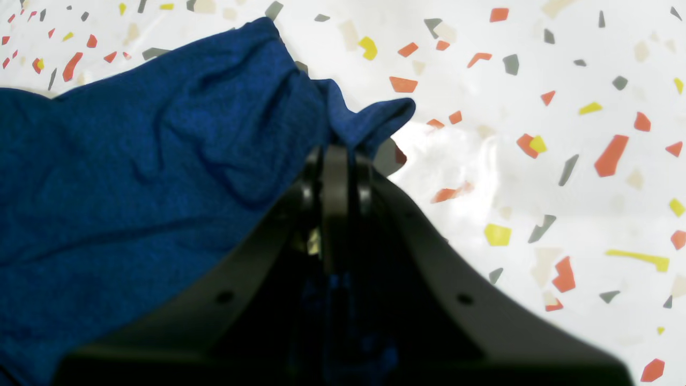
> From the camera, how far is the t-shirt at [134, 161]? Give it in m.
Its depth is about 0.158 meters.
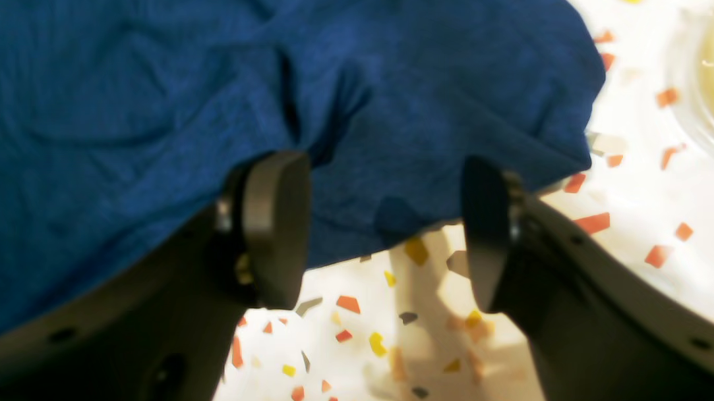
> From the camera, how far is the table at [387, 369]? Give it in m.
Its depth is about 0.186 meters.
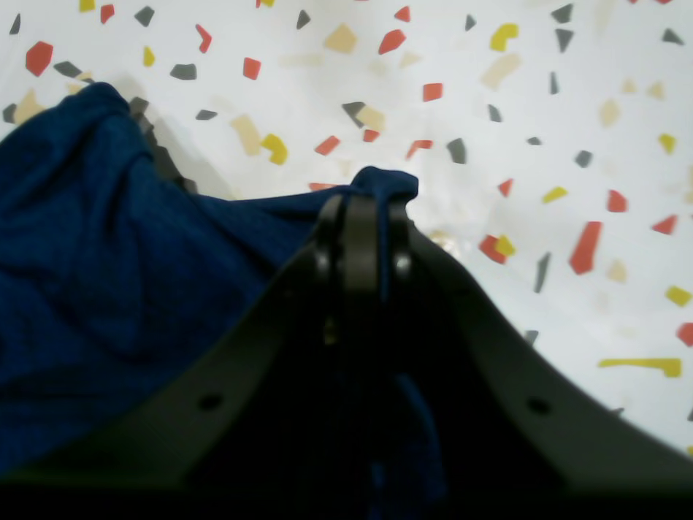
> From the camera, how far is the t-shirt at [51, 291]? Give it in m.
Its depth is about 0.141 meters.
